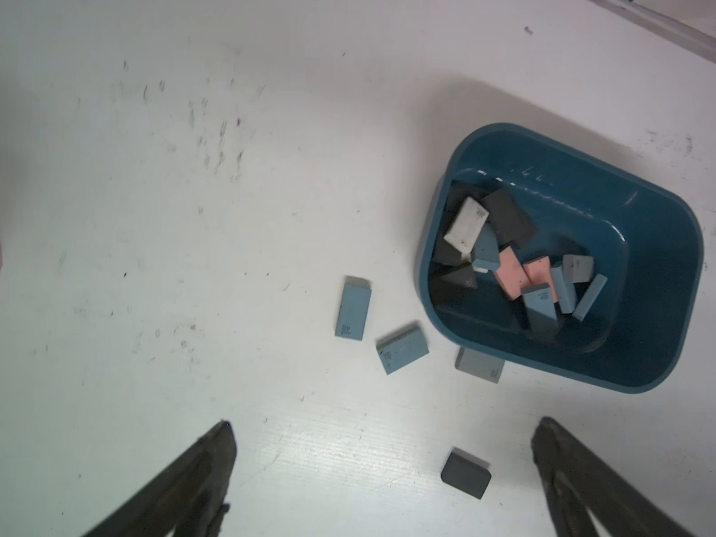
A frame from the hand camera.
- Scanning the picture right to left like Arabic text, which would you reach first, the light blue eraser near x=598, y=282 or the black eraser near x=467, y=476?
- the light blue eraser
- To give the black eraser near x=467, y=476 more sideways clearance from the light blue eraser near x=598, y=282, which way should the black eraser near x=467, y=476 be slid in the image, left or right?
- left
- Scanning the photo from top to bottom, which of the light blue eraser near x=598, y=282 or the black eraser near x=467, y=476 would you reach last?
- the black eraser
